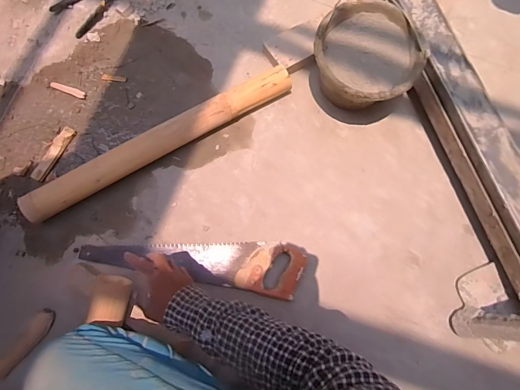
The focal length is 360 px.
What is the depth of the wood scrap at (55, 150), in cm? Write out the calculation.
Edges: (70, 127), (35, 180)
Real span ~ 15.3 cm
Span in pixels = sqrt((70 - 35)**2 + (180 - 127)**2) = 64 px
Depth = focal length * real span / span in pixels = 360 * 15.3 / 64 = 86.1 cm
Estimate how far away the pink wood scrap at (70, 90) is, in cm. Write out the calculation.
Edges: (50, 82), (85, 96)
Real span ~ 9.7 cm
Span in pixels = sqrt((85 - 50)**2 + (96 - 82)**2) = 38 px
Depth = focal length * real span / span in pixels = 360 * 9.7 / 38 = 91.9 cm
